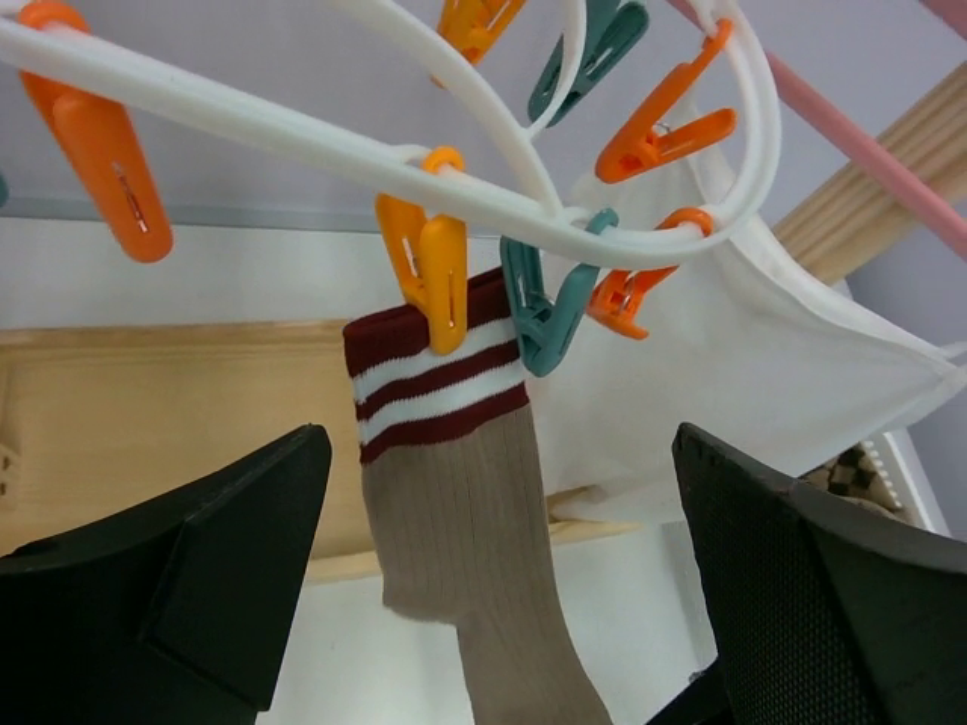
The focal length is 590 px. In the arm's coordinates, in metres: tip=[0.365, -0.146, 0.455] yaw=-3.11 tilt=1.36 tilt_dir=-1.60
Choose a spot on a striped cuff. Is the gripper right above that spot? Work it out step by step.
Striped cuff: at (417, 396)
Where the gripper would land: (435, 513)
Gap right in the picture ≈ -0.014 m
Gap up in the picture ≈ 0.029 m
Picture right, in the arm's axes = (cos(yaw), sin(yaw)) = (cos(-3.11), sin(-3.11)) = (-1.000, -0.032)
Picture up, in the arm's axes = (-sin(yaw), cos(yaw)) = (0.032, -1.000)
Move = gap right × picture right + gap up × picture up = -0.014 × (-1.000, -0.032) + 0.029 × (0.032, -1.000) = (0.015, -0.029) m
Goal = tip + move = (0.365, -0.146) + (0.015, -0.029) = (0.380, -0.175) m
Length of the move = √(0.015² + (-0.029)²) = 0.033 m
Lined up (within 0.02 m)? 0.033 ≥ 0.02, so no
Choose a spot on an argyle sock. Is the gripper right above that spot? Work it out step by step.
Argyle sock: at (451, 468)
Where the gripper would land: (435, 513)
Gap right in the picture ≈ 0.002 m
Gap up in the picture ≈ 0.012 m
Picture right, in the arm's axes = (cos(yaw), sin(yaw)) = (cos(-3.11), sin(-3.11)) = (-1.000, -0.032)
Picture up, in the arm's axes = (-sin(yaw), cos(yaw)) = (0.032, -1.000)
Move = gap right × picture right + gap up × picture up = 0.002 × (-1.000, -0.032) + 0.012 × (0.032, -1.000) = (-0.002, -0.012) m
Goal = tip + move = (0.365, -0.146) + (-0.002, -0.012) = (0.363, -0.158) m
Length of the move = √((-0.002)² + (-0.012)²) = 0.012 m
Lined up (within 0.02 m)? 0.012 < 0.02, so yes
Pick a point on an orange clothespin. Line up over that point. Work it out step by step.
Orange clothespin: at (92, 129)
Where the gripper would land: (435, 513)
Gap right in the picture ≈ -0.102 m
Gap up in the picture ≈ 0.058 m
Picture right, in the arm's axes = (cos(yaw), sin(yaw)) = (cos(-3.11), sin(-3.11)) = (-1.000, -0.032)
Picture up, in the arm's axes = (-sin(yaw), cos(yaw)) = (0.032, -1.000)
Move = gap right × picture right + gap up × picture up = -0.102 × (-1.000, -0.032) + 0.058 × (0.032, -1.000) = (0.104, -0.055) m
Goal = tip + move = (0.365, -0.146) + (0.104, -0.055) = (0.469, -0.201) m
Length of the move = √(0.104² + (-0.055)²) = 0.118 m
Lined up before the move (within 0.02 m)? 0.118 ≥ 0.02, so no
